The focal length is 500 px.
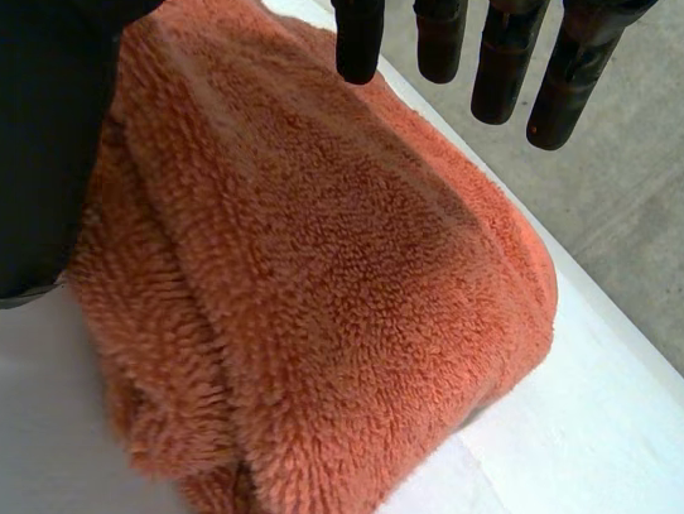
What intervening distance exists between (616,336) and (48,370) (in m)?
0.507

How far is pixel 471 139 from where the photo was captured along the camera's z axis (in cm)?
77.5

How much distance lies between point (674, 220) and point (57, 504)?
0.696 meters

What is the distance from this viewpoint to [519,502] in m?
0.177

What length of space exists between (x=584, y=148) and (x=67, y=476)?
2.358 feet

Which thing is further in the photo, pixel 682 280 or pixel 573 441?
pixel 682 280

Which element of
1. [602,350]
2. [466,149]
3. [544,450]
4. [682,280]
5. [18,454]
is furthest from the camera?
[466,149]

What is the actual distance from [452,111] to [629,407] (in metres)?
0.570

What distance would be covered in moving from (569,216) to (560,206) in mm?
19

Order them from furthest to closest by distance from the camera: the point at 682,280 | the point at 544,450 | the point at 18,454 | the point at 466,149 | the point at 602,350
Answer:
the point at 466,149 → the point at 682,280 → the point at 602,350 → the point at 544,450 → the point at 18,454

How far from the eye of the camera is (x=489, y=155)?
0.756m

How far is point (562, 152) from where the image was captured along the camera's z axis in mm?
691

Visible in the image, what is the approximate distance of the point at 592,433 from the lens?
26.2cm

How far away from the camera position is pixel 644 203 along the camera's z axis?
0.626 m

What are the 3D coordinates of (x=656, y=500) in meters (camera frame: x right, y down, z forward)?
(0.164, 0.127, 0.256)

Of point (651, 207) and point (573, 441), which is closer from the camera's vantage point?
point (573, 441)

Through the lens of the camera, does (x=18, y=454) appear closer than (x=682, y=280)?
Yes

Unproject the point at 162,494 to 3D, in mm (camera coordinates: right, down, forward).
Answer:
(-37, 49, 101)

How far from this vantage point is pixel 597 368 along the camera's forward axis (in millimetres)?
354

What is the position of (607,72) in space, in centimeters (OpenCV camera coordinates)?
(35.4, -24.6, 66.0)

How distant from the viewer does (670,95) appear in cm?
61.3

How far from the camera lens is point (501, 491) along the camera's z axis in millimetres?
174

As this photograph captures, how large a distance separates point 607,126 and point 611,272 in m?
0.192
